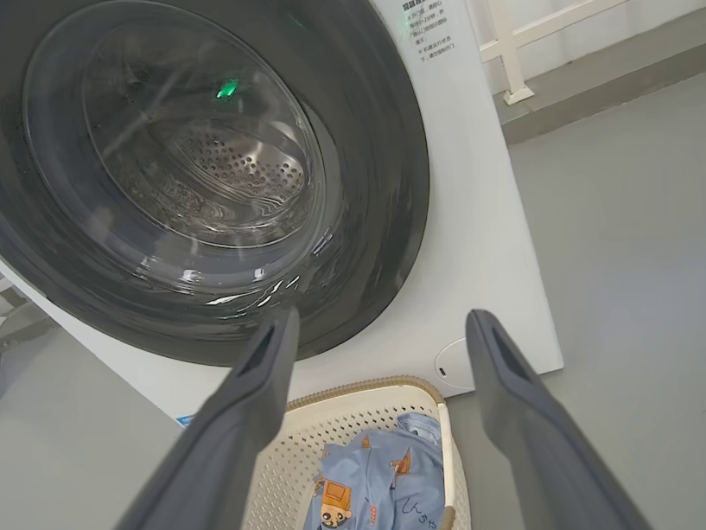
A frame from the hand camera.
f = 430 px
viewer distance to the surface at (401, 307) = 49.5 centimeters
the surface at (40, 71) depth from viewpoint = 36.6 centimeters
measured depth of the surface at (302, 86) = 33.3 centimeters
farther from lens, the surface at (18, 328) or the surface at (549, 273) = the surface at (18, 328)
